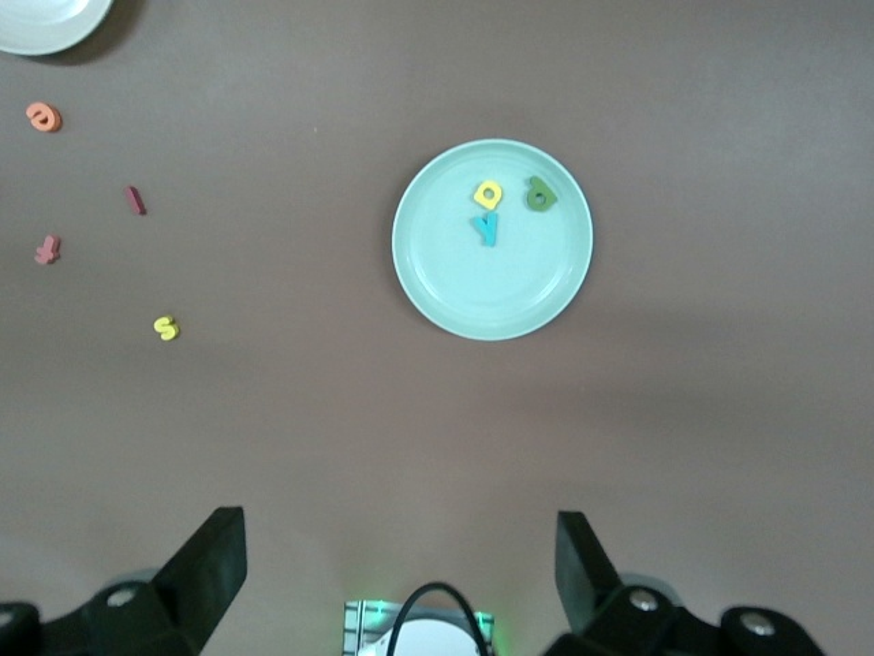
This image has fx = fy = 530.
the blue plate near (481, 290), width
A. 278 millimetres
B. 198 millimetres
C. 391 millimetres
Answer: B
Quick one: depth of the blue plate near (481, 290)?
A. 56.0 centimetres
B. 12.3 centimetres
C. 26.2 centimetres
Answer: A
